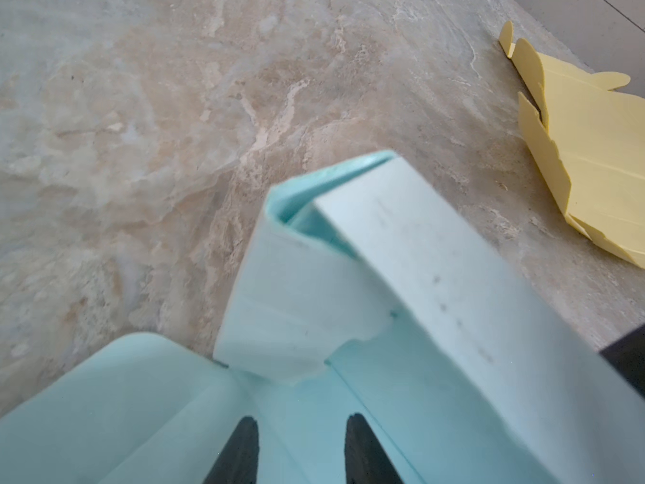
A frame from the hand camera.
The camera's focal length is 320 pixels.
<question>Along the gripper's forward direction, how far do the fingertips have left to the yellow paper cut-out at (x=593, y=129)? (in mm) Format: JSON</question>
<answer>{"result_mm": 294}</answer>
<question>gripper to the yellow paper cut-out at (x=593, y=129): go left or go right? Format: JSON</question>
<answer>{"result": "right"}</answer>
